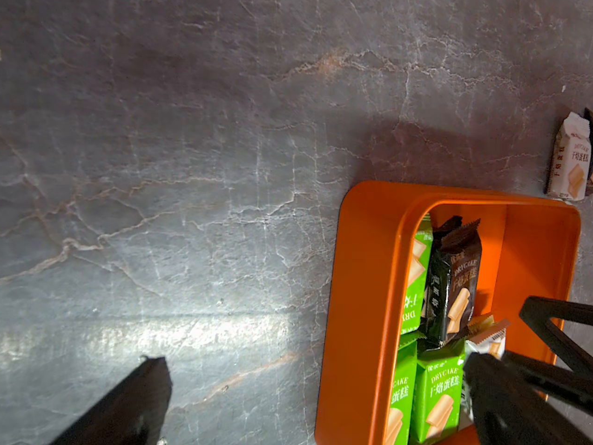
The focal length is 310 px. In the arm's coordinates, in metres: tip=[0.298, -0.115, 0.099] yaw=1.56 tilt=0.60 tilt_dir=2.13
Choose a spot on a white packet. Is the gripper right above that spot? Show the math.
White packet: at (572, 158)
Spot straight below the gripper: (236, 268)
Gap right in the picture ~ 0.336 m
Gap up in the picture ~ 0.047 m
Picture right, in the arm's axes = (cos(yaw), sin(yaw)) = (cos(1.56), sin(1.56)) = (0.011, 1.000)
Picture up, in the arm's axes = (-sin(yaw), cos(yaw)) = (-1.000, 0.011)
Move = gap right * picture right + gap up * picture up = 0.336 * (0.011, 1.000) + 0.047 * (-1.000, 0.011) = (-0.043, 0.337) m
Goal = tip + move = (0.298, -0.115) + (-0.043, 0.337) = (0.255, 0.222) m
Length of the move = sqrt((-0.043)**2 + 0.337**2) = 0.340 m
Lined up (within 0.02 m)? 0.340 >= 0.02, so no
